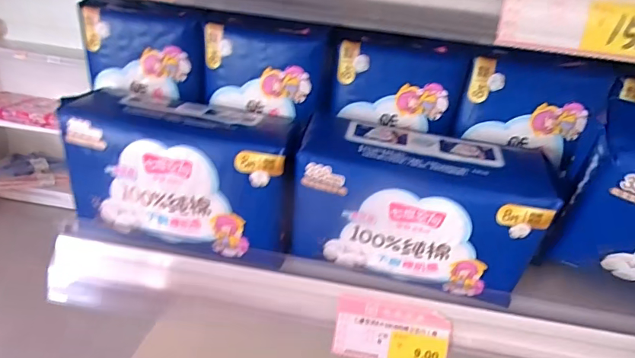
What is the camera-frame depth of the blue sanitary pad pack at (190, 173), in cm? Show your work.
Opposite edges: (65, 156), (284, 191)
Physical span parallel to the image plane ≈ 14.0 cm
Span in the image = √((284 - 65)² + (191 - 156)²) = 222 px
Focal length ≈ 430 px
Distance = focal length · physical span / span in the image = 430 · 14.0 / 222 = 27.1 cm
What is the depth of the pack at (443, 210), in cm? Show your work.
Opposite edges: (294, 170), (546, 232)
Physical span parallel to the image plane ≈ 15.5 cm
Span in the image = √((546 - 294)² + (232 - 170)²) = 260 px
Distance = focal length · physical span / span in the image = 430 · 15.5 / 260 = 25.6 cm
